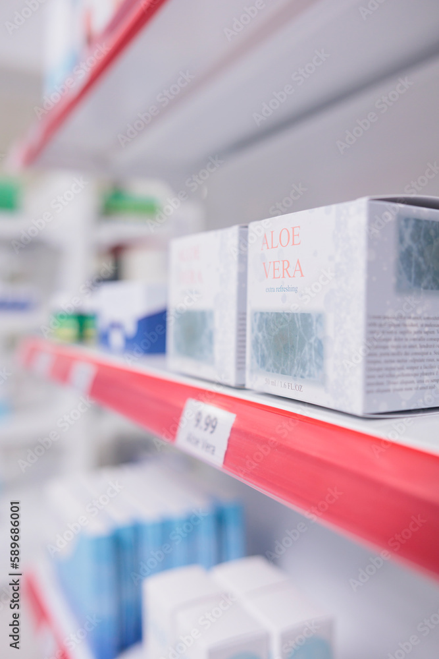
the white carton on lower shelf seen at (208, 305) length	8.3 centimeters
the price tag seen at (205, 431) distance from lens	38.1 centimeters
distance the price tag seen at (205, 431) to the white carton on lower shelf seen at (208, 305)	8.4 centimeters
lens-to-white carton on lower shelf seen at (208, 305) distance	43.5 centimeters
